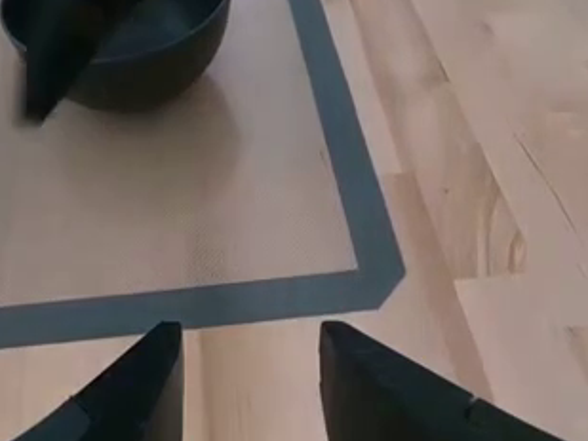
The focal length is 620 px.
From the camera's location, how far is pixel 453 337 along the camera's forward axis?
327 millimetres

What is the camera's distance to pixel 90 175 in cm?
38.7

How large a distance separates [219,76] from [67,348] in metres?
0.23

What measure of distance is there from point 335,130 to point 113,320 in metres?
0.19

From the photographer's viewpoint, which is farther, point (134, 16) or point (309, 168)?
point (134, 16)

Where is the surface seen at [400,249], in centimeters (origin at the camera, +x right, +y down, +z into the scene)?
(5.8, 1.7, 35.8)

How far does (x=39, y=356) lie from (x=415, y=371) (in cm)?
27.4

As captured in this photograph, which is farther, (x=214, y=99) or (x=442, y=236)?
(x=214, y=99)

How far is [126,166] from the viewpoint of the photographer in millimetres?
392

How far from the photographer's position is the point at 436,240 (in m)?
0.36

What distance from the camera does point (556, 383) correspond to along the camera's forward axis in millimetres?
314

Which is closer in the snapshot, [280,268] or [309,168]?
[280,268]

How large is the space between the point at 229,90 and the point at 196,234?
0.13 m

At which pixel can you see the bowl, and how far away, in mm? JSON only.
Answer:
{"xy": [120, 21], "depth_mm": 203}

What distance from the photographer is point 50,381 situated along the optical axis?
0.987ft

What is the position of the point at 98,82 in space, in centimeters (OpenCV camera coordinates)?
(-11.4, -8.0, 34.9)

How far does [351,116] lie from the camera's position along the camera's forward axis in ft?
1.39

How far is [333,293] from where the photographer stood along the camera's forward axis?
34.0cm
